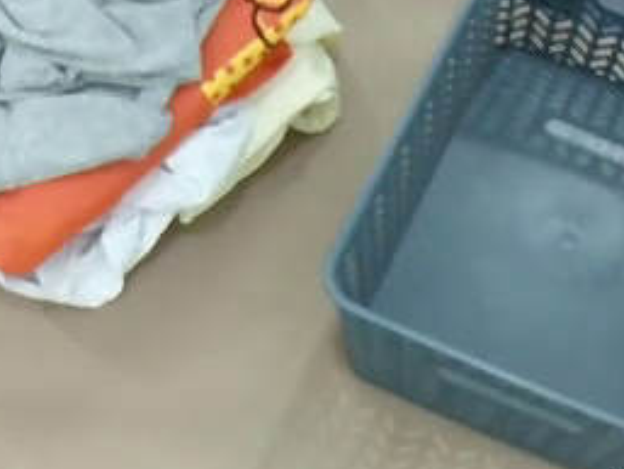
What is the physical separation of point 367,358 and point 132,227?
0.169 m

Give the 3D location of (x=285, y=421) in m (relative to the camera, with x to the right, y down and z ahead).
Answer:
(-0.017, 0.111, 0.520)

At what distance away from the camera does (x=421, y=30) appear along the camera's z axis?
2.142 feet

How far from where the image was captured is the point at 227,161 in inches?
21.27

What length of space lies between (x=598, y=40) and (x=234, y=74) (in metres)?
0.266

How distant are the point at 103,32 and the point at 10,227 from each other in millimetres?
122

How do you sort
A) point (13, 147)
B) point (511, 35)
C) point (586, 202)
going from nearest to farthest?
point (13, 147), point (586, 202), point (511, 35)

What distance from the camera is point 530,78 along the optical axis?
624 millimetres

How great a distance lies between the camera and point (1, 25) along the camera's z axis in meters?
0.502

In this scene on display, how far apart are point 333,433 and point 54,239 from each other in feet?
0.653

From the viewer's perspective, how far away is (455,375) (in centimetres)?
43.7

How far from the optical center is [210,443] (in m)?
0.516

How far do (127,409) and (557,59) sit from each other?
39.1cm

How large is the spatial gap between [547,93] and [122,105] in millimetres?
306

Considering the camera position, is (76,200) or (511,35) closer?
(76,200)

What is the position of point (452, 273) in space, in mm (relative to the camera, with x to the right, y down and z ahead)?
(89, 24, 556)

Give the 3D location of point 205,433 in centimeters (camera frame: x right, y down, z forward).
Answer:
(-6.5, 11.8, 51.8)

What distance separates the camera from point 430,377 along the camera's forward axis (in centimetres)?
46.0

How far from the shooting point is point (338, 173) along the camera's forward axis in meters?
0.596

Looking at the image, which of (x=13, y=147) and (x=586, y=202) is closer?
(x=13, y=147)

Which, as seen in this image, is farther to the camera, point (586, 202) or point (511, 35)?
point (511, 35)

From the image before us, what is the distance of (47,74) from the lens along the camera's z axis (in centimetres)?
49.2

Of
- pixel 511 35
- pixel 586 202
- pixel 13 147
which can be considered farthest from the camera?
pixel 511 35
